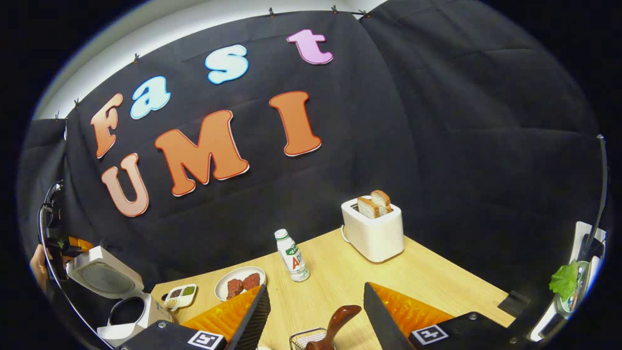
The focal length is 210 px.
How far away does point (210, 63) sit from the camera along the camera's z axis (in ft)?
2.271

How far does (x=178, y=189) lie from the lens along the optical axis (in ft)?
2.374

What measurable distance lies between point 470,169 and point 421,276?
58.3 centimetres

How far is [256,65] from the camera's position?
2.461 ft

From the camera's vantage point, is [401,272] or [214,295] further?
[214,295]

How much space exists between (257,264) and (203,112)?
740mm

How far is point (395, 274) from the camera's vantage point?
44.0cm

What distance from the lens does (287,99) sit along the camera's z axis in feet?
2.628

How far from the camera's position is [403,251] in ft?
1.747

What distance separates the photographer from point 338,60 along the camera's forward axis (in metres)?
0.847

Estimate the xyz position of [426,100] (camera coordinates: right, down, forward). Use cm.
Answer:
(53.3, -41.3, 77.8)

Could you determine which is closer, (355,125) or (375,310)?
(375,310)

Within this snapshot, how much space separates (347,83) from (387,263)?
870 mm

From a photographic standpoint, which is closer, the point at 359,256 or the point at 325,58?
the point at 359,256

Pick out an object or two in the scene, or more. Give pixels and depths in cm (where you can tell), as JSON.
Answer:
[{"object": "wooden table", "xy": [448, 283], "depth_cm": 32.8}, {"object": "divided dish", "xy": [179, 293], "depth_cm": 54.9}, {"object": "white toaster", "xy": [374, 231], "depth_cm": 49.6}, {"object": "brown wooden spoon", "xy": [330, 333], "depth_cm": 19.9}, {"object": "cooker", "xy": [127, 313]}, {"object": "green leaf", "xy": [566, 279]}]

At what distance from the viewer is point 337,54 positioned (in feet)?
2.763

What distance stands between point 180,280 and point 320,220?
77.8cm

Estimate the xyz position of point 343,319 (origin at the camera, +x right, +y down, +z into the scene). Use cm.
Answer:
(4.2, 20.6, 19.2)
